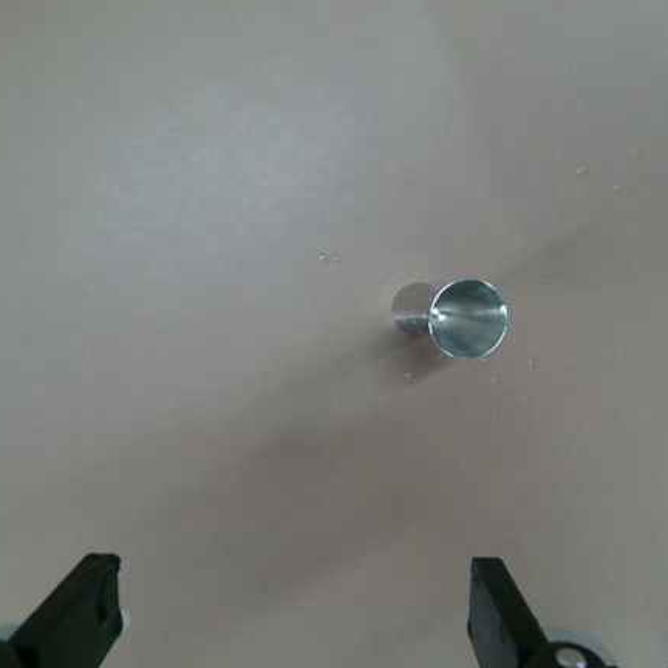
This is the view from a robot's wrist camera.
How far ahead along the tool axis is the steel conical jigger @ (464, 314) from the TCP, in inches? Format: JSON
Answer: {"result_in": 8.2}
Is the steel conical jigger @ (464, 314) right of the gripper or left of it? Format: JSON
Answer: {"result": "right"}
